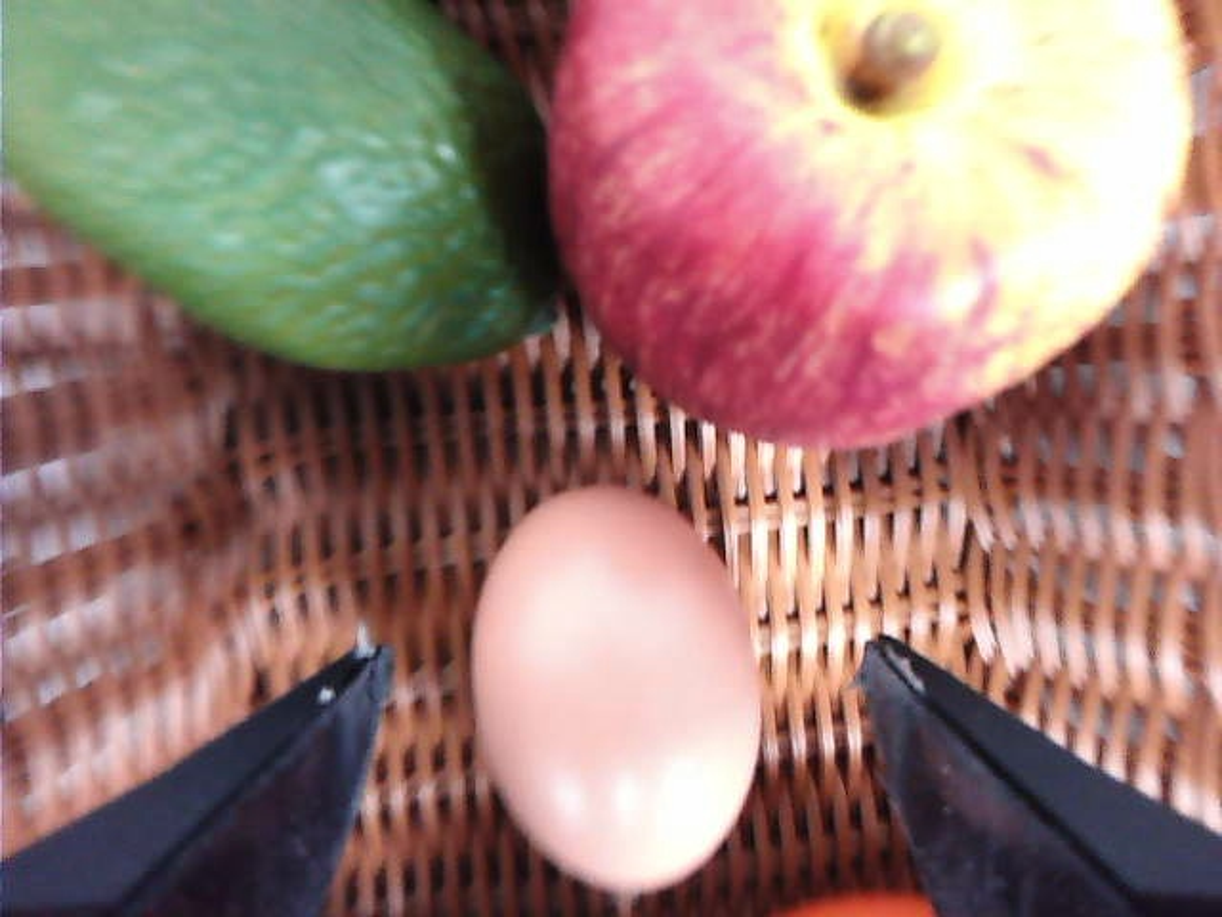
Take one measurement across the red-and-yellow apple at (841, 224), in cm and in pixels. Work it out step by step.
Real size: about 6.3 cm
Opposite edges: (556, 224), (1163, 224)
Size in the image = 1163 - 556 = 607 px
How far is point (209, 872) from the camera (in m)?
0.080
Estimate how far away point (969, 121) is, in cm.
8.0
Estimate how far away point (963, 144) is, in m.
0.080
